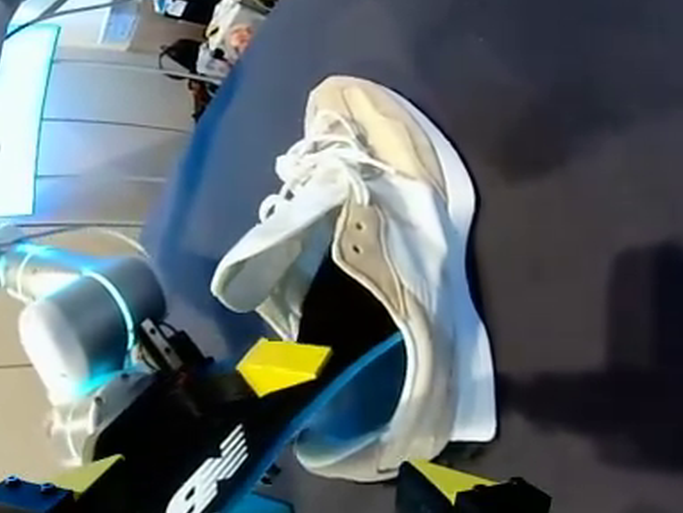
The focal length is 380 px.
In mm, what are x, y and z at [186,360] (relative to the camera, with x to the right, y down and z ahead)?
(-93, 62, 208)

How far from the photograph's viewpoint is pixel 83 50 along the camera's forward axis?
207.6cm

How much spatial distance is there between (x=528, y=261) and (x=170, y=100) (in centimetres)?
291.6

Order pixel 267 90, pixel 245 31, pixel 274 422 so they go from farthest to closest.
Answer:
1. pixel 245 31
2. pixel 267 90
3. pixel 274 422

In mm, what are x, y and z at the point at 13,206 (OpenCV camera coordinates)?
(-1628, -348, 1388)

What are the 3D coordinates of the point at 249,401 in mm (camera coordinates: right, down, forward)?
(-43, 70, 169)

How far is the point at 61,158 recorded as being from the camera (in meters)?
1.867

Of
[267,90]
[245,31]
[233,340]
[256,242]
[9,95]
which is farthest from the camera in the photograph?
[245,31]

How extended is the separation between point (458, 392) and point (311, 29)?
1.317ft

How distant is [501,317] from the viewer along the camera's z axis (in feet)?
0.734

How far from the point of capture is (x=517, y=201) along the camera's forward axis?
22.0 cm

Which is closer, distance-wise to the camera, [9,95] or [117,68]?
[9,95]

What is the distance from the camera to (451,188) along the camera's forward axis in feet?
0.753

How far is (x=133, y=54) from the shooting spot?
2.364 metres

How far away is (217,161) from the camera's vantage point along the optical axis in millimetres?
566

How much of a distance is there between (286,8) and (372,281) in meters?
0.437

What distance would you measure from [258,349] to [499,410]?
158 mm

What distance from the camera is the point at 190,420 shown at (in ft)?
0.612

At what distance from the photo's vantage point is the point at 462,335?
0.697 feet

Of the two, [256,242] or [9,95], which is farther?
[9,95]

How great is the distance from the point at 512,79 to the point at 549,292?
0.139 m

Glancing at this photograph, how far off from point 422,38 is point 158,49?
3.019 metres

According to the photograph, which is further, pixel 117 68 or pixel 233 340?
pixel 117 68
